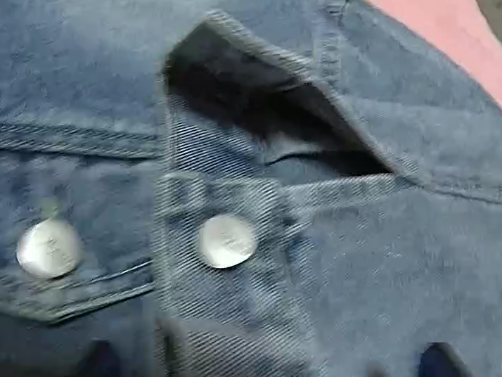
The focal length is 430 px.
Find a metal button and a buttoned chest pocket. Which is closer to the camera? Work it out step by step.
Metal button: pixel (226, 240), depth ≈ 12.4 cm
Buttoned chest pocket: pixel (0, 243), depth ≈ 9.1 cm
Compare the depths: 9.1 < 12.4
Closer: buttoned chest pocket
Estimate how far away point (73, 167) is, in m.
0.108
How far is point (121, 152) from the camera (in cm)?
11.7
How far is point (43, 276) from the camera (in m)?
0.094
